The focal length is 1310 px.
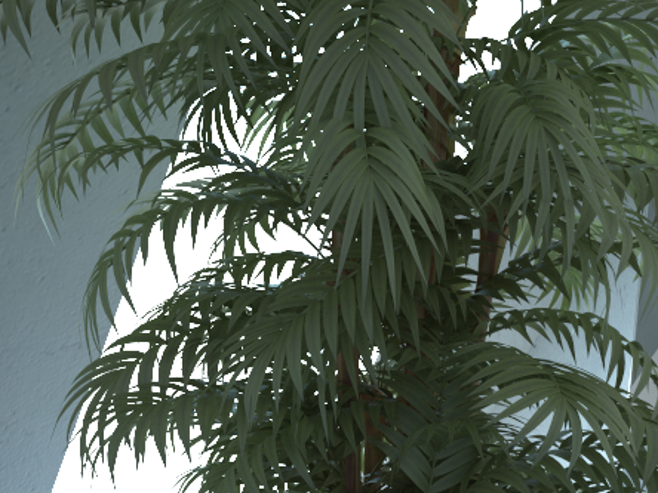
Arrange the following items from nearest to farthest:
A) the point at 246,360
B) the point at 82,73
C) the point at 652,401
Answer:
the point at 246,360 → the point at 82,73 → the point at 652,401

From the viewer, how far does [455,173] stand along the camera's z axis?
1315mm

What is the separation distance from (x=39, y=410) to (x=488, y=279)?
1451 mm

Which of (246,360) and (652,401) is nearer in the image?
(246,360)

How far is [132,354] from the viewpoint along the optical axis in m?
1.45

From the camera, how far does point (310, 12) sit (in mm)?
1391

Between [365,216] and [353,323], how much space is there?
208mm

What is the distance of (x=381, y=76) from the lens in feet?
4.06

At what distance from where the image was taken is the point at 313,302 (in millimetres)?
1396

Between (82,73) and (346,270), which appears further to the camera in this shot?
(82,73)

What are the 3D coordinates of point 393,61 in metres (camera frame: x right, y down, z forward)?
(0.06, -0.17, 1.24)

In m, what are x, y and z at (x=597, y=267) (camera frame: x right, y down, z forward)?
(0.30, 0.02, 1.45)

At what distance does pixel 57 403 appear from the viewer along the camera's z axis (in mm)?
2769

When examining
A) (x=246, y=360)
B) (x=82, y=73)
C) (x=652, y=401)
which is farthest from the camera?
(x=652, y=401)

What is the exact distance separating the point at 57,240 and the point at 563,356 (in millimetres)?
1282

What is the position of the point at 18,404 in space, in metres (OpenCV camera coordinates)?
(-0.63, 0.33, 2.73)

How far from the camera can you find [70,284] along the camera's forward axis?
2.57 metres

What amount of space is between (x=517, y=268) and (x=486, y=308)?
62 millimetres

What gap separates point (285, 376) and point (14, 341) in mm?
1233

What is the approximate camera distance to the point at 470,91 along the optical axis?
148cm

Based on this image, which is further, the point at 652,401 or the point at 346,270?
the point at 652,401

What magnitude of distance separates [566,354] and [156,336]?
1842mm

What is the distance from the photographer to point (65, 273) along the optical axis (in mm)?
2544
